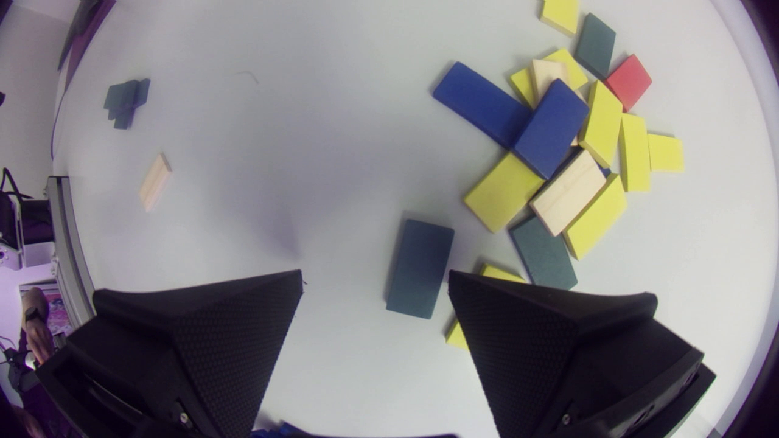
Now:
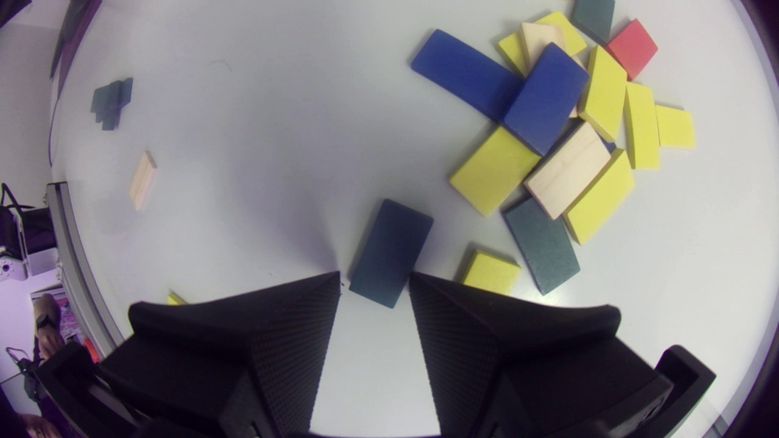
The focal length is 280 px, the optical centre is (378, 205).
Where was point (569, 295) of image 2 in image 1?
hidden
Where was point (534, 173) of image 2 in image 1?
[538, 194]
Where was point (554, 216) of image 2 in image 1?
[555, 234]
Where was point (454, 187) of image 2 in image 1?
[468, 206]
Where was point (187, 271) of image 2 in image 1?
[196, 277]
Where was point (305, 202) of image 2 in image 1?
[327, 214]
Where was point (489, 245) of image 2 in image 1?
[496, 259]
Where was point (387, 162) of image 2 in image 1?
[407, 181]
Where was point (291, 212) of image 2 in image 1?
[312, 224]
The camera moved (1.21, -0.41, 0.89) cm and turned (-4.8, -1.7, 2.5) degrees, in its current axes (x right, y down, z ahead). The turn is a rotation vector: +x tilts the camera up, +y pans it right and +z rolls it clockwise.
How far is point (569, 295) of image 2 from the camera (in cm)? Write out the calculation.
Same point in image 1: hidden, so can't triangulate
Depth by eye ≈ 10.3 cm
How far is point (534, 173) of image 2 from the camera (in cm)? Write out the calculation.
Same point in image 1: (538, 194)
Lens distortion: too large to triangulate
Depth by eye ≈ 9.4 cm
